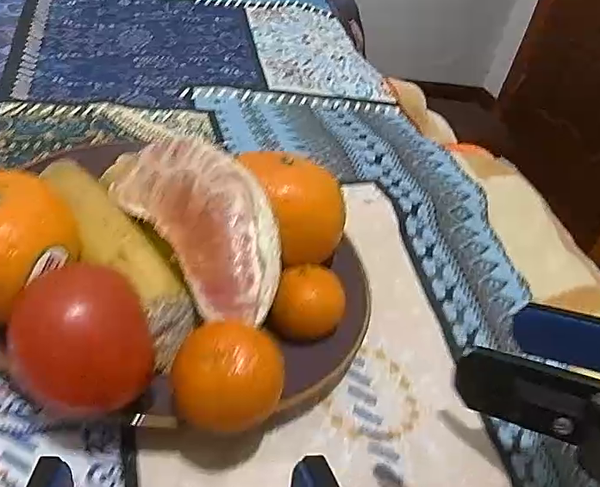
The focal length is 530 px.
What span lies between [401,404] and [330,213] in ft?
0.308

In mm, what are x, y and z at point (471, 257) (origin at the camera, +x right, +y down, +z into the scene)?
(112, 6, 331)

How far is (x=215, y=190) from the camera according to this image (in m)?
0.209

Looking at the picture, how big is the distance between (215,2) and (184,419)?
18.43 inches

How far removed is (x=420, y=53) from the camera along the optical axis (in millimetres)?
1906

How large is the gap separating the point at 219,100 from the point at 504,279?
10.01 inches

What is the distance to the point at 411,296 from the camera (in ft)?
0.955

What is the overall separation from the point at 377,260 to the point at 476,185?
5.18 inches

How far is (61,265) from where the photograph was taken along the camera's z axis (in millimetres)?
157

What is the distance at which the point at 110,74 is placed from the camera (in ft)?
1.337

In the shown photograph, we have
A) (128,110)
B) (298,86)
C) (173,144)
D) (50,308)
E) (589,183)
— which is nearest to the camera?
(50,308)

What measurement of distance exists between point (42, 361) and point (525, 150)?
222.1 cm

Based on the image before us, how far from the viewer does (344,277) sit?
26.9 centimetres

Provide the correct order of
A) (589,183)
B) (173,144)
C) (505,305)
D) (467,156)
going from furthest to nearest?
(589,183)
(467,156)
(505,305)
(173,144)

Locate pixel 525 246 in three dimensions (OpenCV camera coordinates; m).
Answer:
(0.167, -0.003, 0.367)

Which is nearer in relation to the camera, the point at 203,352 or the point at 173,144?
the point at 203,352

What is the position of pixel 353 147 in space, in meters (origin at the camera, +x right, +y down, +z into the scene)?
(0.040, -0.071, 0.387)

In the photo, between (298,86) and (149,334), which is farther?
(298,86)

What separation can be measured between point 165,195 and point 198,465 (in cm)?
11.1

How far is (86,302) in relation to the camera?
14.5 cm

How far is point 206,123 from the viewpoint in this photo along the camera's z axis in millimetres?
388

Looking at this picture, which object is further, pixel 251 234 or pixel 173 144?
pixel 173 144

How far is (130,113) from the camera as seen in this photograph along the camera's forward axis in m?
0.372
